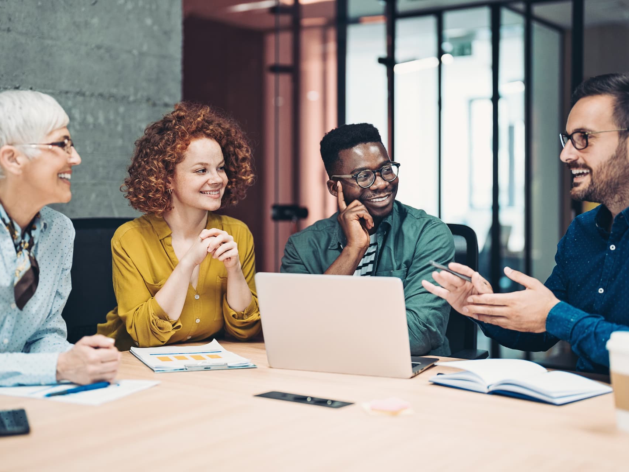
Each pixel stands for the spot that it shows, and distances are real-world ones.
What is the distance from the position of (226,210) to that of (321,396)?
270 centimetres

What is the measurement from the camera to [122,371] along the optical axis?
1.71 metres

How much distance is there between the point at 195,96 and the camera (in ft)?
14.2

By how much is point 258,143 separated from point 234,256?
7.17 feet

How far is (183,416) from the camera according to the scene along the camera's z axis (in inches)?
53.2

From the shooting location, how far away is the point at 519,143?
500 cm

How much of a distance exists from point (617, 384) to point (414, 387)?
17.9 inches

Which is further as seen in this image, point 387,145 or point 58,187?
point 387,145

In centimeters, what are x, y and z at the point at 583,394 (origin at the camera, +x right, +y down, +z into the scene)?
(56, 33, 147)

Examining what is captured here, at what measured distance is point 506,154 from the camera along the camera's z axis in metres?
4.99

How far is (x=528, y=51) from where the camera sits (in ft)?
15.3

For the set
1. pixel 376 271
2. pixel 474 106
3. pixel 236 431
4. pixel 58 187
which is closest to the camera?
pixel 236 431

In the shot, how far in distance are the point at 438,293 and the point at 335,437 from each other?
0.61 metres

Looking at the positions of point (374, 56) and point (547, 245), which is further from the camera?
point (547, 245)

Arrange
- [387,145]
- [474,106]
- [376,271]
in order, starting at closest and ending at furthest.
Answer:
[376,271] < [387,145] < [474,106]

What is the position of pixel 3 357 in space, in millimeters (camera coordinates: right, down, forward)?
(-692, 270, 1552)

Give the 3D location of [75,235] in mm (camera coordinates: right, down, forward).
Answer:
(-733, -3, 2141)

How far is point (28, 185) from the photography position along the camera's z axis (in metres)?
1.68

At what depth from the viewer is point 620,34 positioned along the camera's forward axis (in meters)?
3.96

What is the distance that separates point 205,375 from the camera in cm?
168

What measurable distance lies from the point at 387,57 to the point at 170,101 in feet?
4.05

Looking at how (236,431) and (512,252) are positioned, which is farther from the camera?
(512,252)

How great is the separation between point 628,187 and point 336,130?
3.32ft
